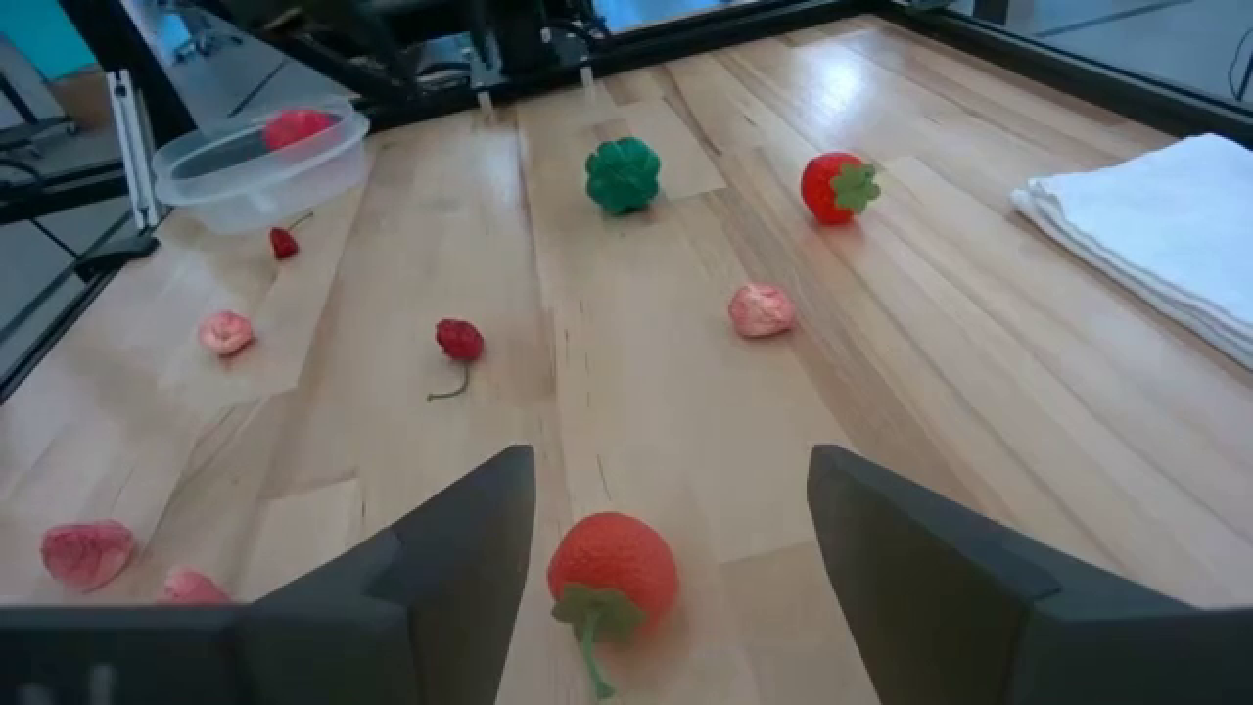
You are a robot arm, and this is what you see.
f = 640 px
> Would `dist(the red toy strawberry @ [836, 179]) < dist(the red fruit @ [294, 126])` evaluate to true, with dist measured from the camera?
yes
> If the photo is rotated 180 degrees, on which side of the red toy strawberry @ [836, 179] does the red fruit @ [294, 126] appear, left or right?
right
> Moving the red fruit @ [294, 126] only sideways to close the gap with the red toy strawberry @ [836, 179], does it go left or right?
right
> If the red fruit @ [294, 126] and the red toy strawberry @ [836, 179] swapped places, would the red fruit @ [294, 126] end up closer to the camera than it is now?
yes
